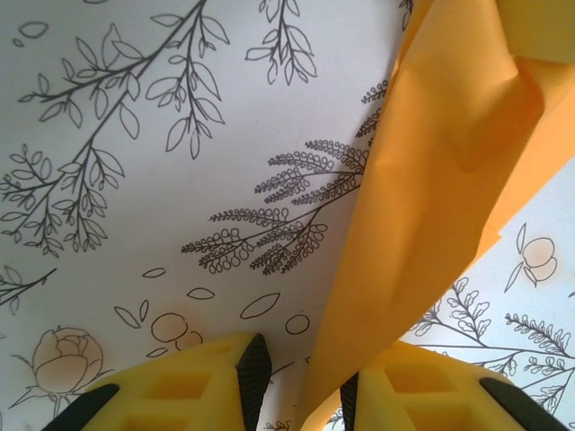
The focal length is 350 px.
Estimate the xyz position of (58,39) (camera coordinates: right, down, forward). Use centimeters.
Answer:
(-4.6, -3.5, 6.9)

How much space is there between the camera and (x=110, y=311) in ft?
0.275

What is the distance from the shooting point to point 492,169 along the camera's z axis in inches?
2.67

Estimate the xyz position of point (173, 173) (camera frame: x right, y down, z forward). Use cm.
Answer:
(-2.6, -1.0, 7.8)

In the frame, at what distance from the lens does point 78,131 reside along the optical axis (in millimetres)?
74

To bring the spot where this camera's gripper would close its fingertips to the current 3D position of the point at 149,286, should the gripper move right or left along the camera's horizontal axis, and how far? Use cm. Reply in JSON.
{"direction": "left", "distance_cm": 3.6}

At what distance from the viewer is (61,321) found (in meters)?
0.083

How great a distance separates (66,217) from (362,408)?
0.243 ft

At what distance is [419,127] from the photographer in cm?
7.5

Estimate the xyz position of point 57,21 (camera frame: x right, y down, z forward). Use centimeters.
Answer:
(-4.6, -3.9, 6.9)

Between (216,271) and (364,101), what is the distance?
0.174ft

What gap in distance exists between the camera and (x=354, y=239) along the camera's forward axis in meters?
0.083

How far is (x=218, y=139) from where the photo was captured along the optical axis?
7.8cm

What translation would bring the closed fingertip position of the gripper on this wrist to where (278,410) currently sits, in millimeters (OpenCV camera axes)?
(-5, 20, 3)

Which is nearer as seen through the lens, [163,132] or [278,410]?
[163,132]

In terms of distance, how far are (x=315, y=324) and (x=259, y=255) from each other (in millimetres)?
25

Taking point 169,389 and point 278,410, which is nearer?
point 169,389

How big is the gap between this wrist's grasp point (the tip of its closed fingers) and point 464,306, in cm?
4.8

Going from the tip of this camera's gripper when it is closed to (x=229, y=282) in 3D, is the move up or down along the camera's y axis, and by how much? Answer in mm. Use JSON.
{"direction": "up", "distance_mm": 18}

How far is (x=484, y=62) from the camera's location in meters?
0.067

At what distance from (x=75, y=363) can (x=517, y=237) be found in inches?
4.69

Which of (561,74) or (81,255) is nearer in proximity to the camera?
(561,74)

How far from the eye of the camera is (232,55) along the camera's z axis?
74mm

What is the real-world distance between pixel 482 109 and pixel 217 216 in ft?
0.198

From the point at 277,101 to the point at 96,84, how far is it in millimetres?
38
